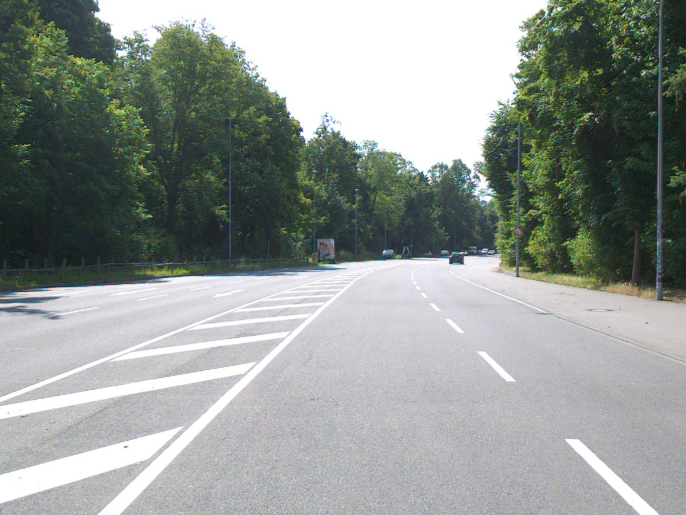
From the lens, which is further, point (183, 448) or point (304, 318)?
point (304, 318)

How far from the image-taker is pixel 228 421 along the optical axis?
7141 mm

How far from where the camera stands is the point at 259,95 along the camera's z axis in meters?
68.5

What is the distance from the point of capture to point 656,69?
92.6 ft

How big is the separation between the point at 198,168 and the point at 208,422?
5501 centimetres

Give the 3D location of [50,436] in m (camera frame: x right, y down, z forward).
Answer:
(-2.34, 1.37, 6.61)

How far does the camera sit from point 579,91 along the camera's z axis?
33.8 meters

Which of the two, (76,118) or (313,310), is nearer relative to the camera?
(313,310)

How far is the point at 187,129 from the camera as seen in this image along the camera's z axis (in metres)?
61.4

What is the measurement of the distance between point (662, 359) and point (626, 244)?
25373mm

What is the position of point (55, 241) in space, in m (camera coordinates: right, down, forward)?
(-17.05, -0.94, 48.81)

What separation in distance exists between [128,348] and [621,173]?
25726 millimetres

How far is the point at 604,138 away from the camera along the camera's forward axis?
35.8m

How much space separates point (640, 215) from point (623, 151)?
2773mm

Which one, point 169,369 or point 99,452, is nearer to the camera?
point 99,452

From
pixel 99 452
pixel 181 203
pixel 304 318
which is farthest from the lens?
pixel 181 203

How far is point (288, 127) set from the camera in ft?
240

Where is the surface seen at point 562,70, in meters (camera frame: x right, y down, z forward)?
(9.48, -7.70, 34.19)

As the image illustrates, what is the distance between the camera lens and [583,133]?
1411 inches

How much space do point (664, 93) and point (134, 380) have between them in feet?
70.6

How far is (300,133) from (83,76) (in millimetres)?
35547

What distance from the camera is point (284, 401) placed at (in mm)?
8158

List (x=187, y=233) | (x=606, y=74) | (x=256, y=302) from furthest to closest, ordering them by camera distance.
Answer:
(x=187, y=233) > (x=606, y=74) > (x=256, y=302)
